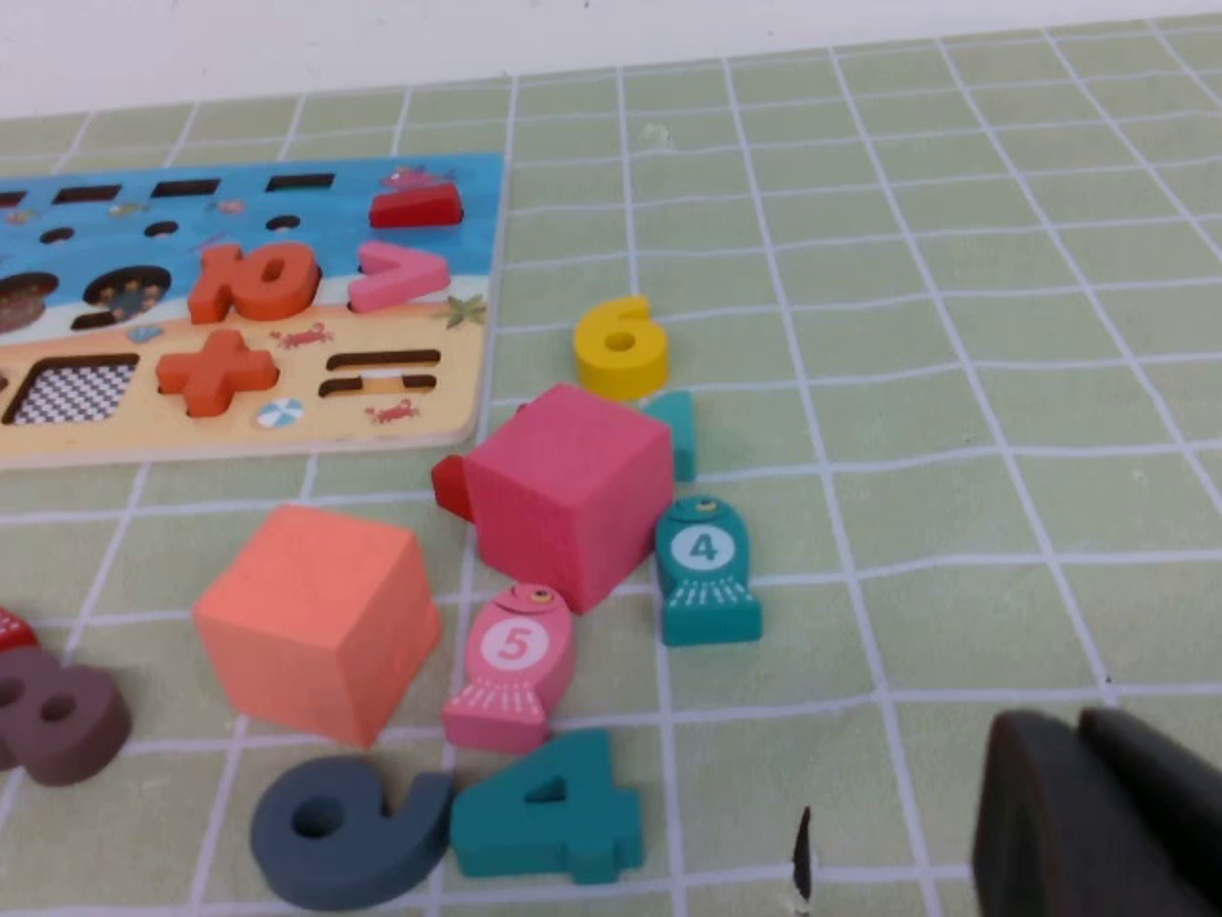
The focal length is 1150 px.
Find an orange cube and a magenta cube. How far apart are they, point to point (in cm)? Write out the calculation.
Orange cube: at (319, 621), depth ≈ 24.3 cm
Magenta cube: at (569, 490), depth ≈ 26.6 cm
Offset across the image ≈ 5.9 cm
Depth offset = 26.6 - 24.3 = 2.3 cm
Straight-line distance = sqrt(offset across the image^2 + depth offset^2) = sqrt(5.9^2 + 2.3^2) = 6.3 cm
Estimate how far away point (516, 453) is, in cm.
27.7
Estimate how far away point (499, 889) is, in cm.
23.1
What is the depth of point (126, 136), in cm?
53.0
